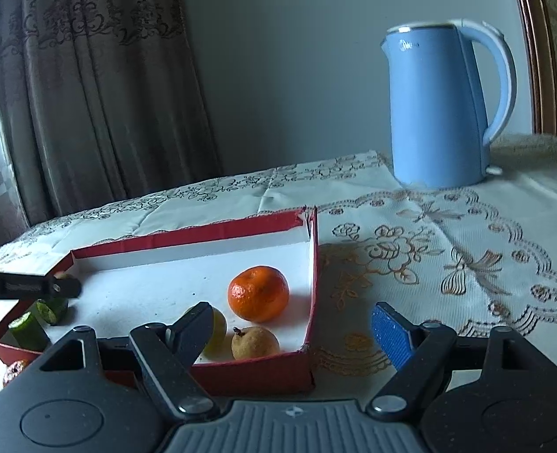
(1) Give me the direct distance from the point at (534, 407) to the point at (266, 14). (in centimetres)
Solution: I'd say 129.0 cm.
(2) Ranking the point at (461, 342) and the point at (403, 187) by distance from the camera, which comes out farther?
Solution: The point at (403, 187) is further.
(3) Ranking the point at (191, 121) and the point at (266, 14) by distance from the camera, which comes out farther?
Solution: The point at (191, 121), by depth.
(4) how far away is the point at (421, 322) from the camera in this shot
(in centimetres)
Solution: I'd estimate 20.2 cm.
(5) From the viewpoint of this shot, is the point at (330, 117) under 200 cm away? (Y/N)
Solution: Y
